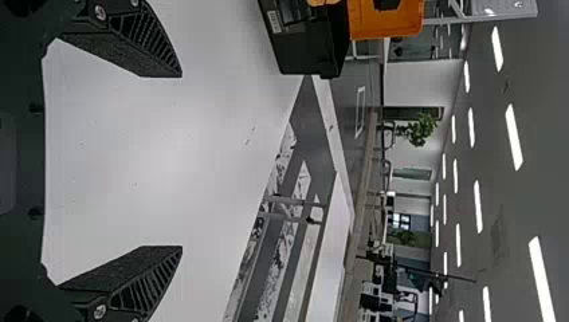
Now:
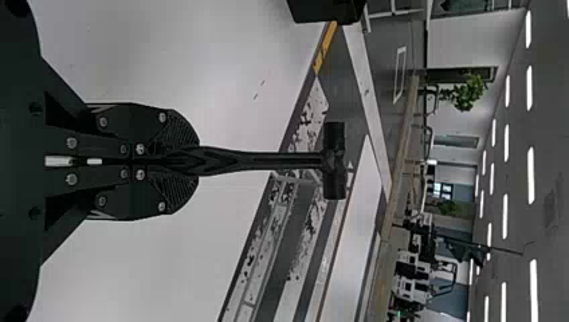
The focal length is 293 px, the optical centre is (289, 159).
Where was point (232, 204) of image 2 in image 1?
[224, 247]
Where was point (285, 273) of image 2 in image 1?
[253, 311]
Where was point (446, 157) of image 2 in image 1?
[403, 189]
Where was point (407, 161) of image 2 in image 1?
[368, 193]
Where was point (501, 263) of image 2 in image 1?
[457, 291]
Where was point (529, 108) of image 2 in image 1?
[472, 144]
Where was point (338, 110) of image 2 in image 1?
[306, 145]
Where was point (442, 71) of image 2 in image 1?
[397, 109]
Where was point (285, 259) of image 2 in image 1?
[253, 297]
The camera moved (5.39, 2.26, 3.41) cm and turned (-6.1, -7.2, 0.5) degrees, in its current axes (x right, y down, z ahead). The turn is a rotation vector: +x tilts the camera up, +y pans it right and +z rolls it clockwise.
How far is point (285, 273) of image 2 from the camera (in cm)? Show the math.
Same point in image 1: (253, 311)
Lens distortion: small
Corrected for the turn = (253, 311) rotated by (6.1, 7.2, -0.5) degrees = (292, 273)
Parallax in x = 292 - 285 = 7 px, too small to triangulate
Estimated depth ≈ 243.9 cm
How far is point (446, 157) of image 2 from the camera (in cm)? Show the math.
Same point in image 1: (403, 189)
Lens distortion: small
Corrected for the turn = (403, 189) rotated by (6.1, 7.2, -0.5) degrees = (447, 157)
Parallax in x = 447 - 446 = 1 px, too small to triangulate
Estimated depth ≈ 1285.2 cm
